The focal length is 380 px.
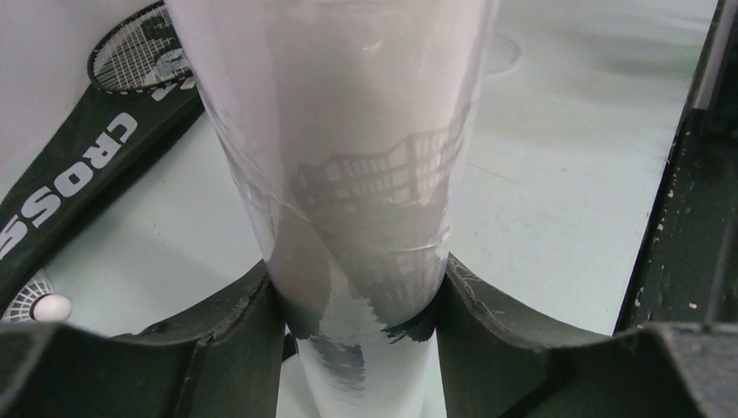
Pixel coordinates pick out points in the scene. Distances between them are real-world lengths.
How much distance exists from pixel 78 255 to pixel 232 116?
17.12 inches

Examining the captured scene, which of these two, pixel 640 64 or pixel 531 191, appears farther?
pixel 640 64

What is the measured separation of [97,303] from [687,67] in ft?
2.010

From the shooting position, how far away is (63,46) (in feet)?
1.707

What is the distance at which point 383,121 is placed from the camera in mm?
63

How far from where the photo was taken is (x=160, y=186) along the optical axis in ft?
1.368

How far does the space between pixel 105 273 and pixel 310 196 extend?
39.8 centimetres

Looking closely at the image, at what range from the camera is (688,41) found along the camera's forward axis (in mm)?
374

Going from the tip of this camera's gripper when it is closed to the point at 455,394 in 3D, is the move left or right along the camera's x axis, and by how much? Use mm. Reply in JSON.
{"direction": "right", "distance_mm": 26}

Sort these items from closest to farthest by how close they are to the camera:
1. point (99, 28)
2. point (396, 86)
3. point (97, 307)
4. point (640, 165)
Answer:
point (396, 86) < point (640, 165) < point (97, 307) < point (99, 28)

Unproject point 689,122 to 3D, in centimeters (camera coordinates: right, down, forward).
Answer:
(28.0, -7.7, 32.6)

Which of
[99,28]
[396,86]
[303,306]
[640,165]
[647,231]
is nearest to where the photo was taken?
[396,86]

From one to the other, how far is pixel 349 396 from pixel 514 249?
211 millimetres

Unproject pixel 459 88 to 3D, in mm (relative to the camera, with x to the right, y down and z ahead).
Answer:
(16, -22, 67)

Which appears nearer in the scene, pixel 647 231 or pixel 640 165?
pixel 647 231

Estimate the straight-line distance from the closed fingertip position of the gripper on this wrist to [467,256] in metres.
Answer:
0.180

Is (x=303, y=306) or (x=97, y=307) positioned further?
(x=97, y=307)

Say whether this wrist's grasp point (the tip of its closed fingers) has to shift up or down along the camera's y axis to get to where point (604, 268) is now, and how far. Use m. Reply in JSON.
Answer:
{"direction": "down", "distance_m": 0.027}

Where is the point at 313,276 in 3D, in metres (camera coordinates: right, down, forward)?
(-0.014, 0.016, 0.091)

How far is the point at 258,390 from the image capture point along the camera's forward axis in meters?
0.089

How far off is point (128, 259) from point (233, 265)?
120mm

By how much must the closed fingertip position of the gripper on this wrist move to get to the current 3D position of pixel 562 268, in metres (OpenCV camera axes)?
(0.150, 0.028, 0.138)

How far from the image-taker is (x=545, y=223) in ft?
1.013

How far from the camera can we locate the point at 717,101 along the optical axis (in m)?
0.326

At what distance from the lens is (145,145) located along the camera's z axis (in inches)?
17.12

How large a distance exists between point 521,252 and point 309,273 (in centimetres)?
25.1

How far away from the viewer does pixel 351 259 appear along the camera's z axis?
84 millimetres
